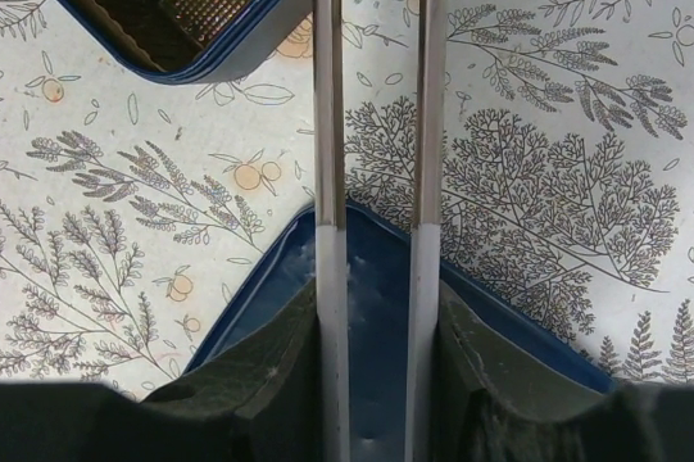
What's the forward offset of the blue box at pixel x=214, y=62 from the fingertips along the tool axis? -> 0.070 m.
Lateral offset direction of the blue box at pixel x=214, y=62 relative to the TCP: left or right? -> Left.
